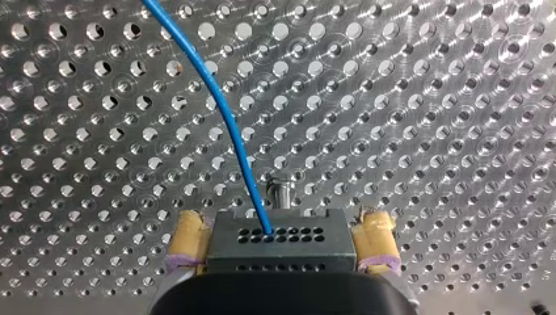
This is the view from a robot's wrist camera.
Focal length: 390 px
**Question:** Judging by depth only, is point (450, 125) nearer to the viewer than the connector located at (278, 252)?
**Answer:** No.

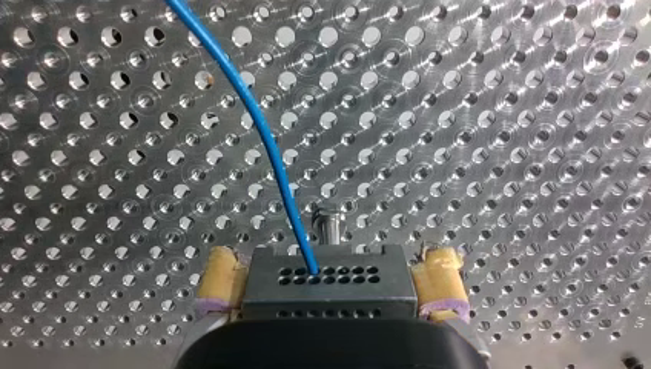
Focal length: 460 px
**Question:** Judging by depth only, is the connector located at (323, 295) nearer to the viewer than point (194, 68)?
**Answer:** Yes.

